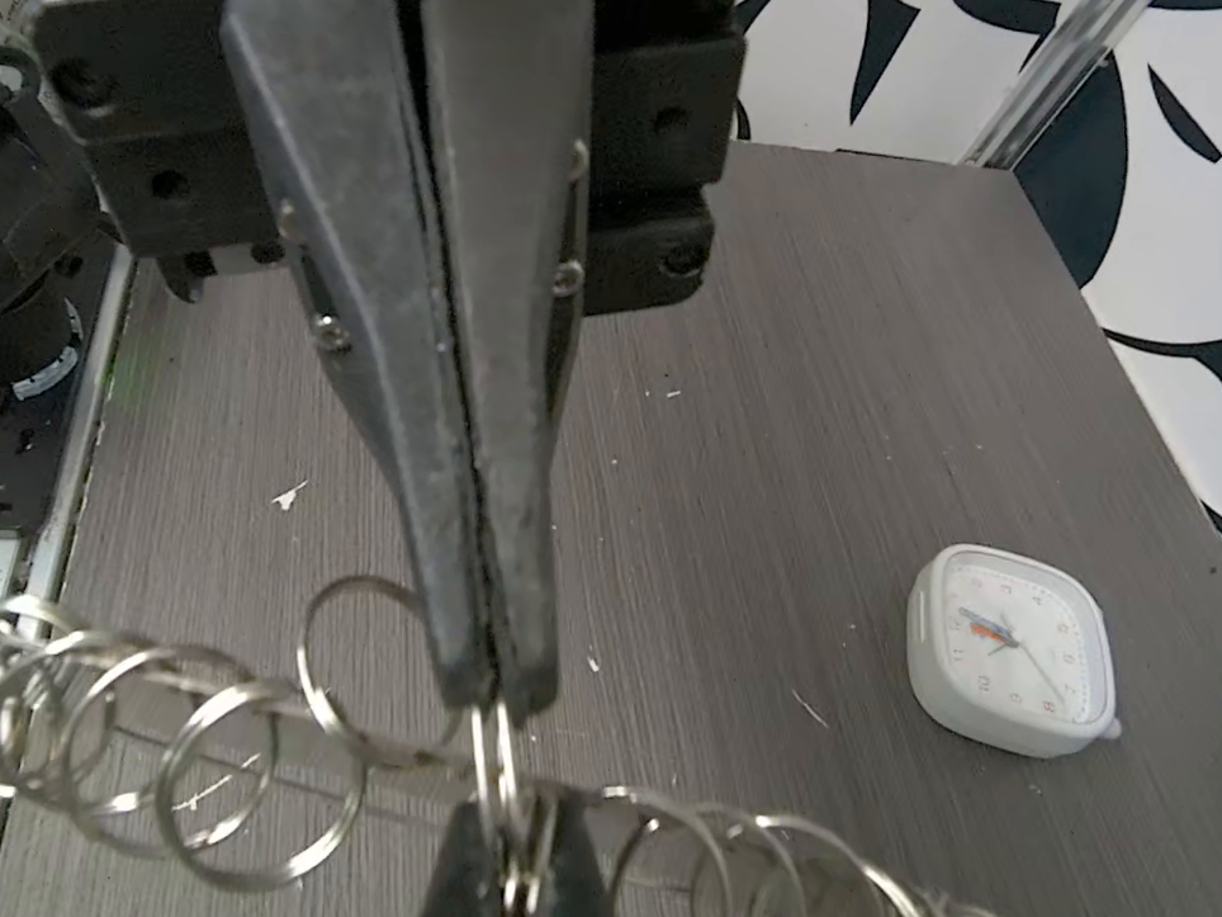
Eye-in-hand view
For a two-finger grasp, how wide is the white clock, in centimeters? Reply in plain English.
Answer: That'd be about 10.4 centimetres.
